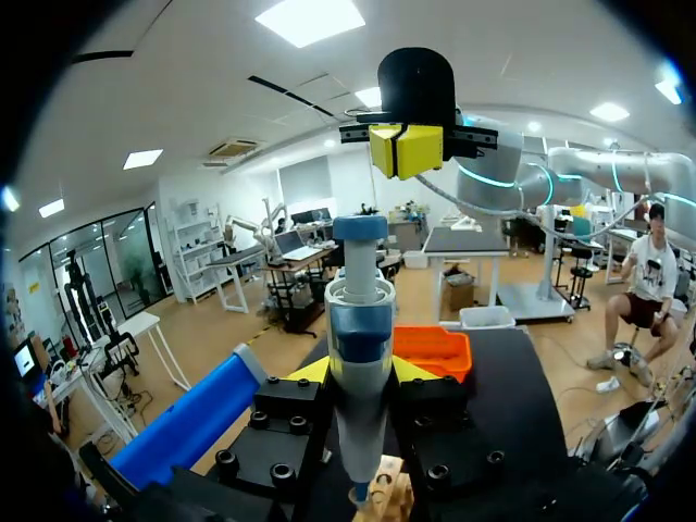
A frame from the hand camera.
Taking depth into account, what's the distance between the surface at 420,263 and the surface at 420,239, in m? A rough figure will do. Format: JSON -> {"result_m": 0.5}
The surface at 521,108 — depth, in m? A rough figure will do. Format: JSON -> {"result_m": 2.2}
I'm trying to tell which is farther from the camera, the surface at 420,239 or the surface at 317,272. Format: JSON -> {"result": "surface at 420,239"}
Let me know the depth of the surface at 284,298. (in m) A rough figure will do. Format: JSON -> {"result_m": 2.5}
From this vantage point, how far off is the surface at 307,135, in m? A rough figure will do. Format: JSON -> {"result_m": 3.6}
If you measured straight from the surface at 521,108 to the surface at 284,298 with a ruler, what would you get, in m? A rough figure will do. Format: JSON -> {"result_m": 4.4}
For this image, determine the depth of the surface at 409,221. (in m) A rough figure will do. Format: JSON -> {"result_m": 3.8}
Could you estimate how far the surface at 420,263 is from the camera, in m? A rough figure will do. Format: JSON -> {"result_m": 3.7}
